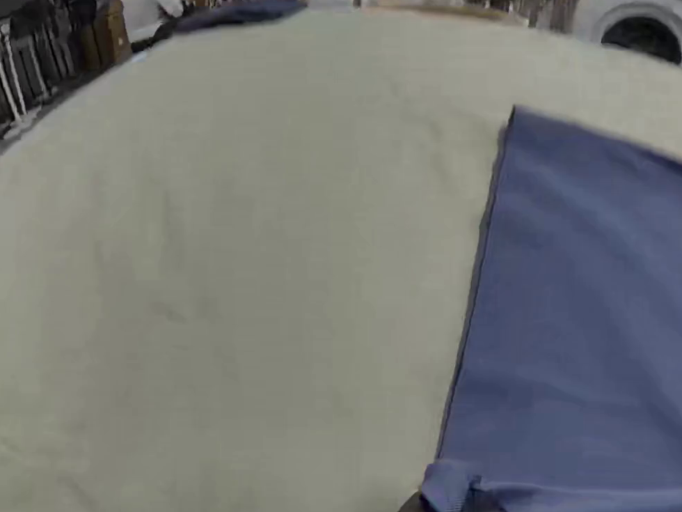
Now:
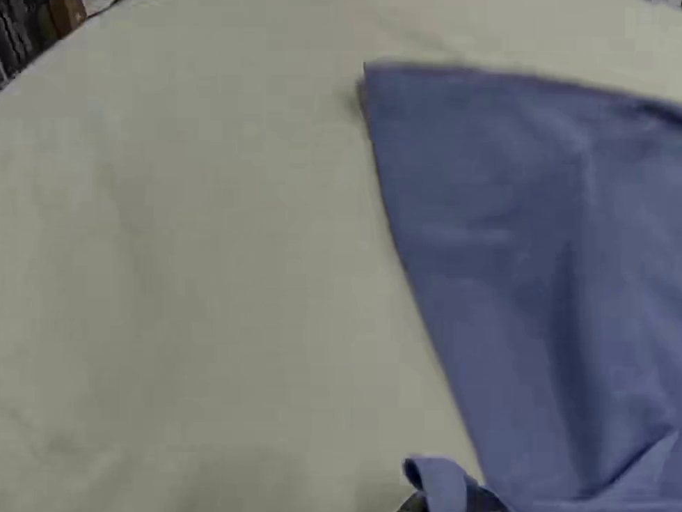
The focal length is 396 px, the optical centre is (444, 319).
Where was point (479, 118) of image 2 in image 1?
[533, 208]
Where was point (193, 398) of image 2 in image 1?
[271, 489]
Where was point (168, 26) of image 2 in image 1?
[211, 69]
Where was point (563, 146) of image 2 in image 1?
[611, 239]
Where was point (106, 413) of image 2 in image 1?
[174, 495]
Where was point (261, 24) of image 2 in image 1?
[308, 80]
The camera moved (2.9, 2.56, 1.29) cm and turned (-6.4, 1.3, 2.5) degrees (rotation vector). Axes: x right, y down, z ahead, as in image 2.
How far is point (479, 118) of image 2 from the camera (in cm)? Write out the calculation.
Same point in image 1: (533, 208)
Lens distortion: too large to triangulate
Estimated depth: about 24.5 cm
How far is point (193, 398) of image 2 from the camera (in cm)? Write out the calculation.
Same point in image 1: (271, 489)
Lens distortion: too large to triangulate
Estimated depth: about 13.8 cm
